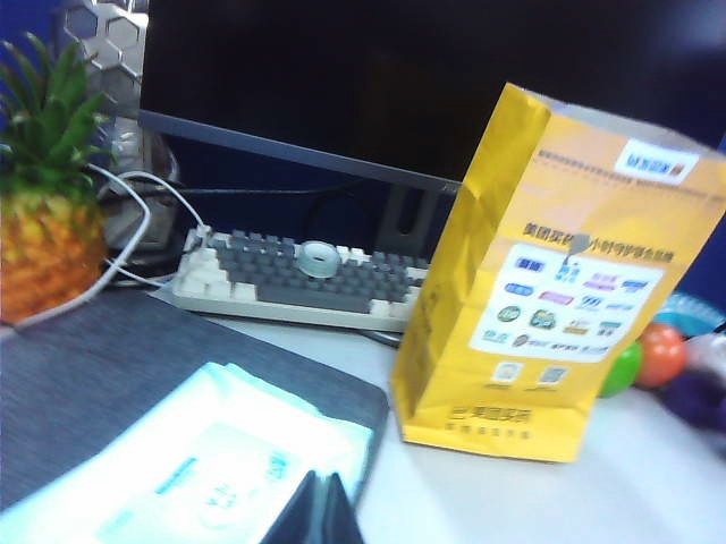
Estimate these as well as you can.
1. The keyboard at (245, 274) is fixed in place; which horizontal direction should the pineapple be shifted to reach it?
right
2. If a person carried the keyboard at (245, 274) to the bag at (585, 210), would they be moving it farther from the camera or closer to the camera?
closer
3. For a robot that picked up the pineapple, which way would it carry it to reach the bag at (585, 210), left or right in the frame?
right
